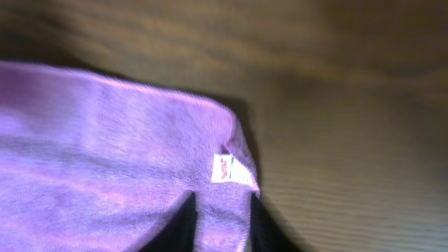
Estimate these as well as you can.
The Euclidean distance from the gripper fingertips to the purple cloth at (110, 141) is 12.7 centimetres.
